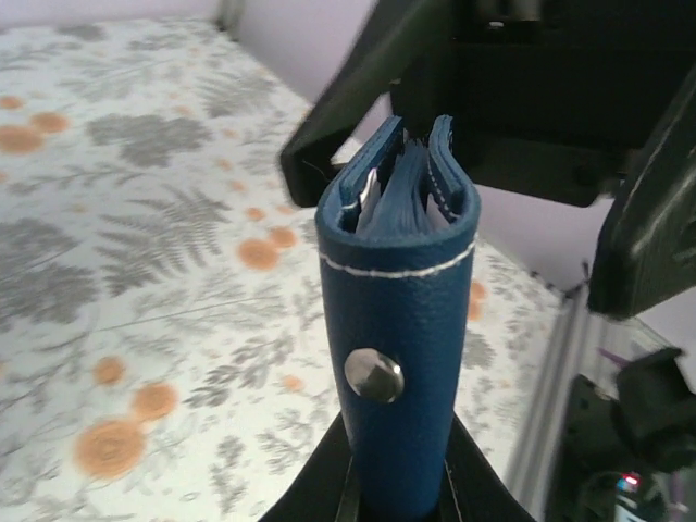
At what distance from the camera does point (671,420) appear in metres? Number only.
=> 0.358
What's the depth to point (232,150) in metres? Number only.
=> 0.569
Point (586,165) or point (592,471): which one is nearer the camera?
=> point (586,165)
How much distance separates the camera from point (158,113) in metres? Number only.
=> 0.559
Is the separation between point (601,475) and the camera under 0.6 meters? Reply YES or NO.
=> YES
